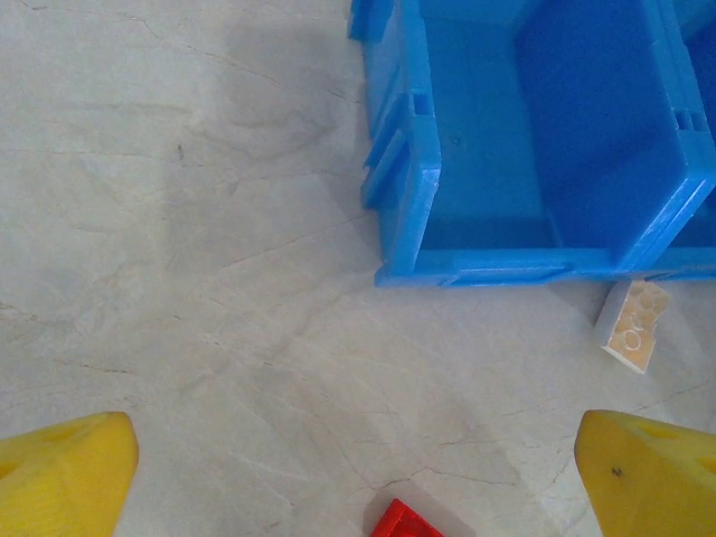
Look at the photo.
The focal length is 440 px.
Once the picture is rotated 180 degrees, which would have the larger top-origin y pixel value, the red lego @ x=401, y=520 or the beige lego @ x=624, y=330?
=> the beige lego
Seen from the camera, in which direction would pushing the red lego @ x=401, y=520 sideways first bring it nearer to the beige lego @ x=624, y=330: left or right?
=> right
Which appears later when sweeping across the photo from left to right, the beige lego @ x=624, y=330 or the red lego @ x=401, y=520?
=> the beige lego
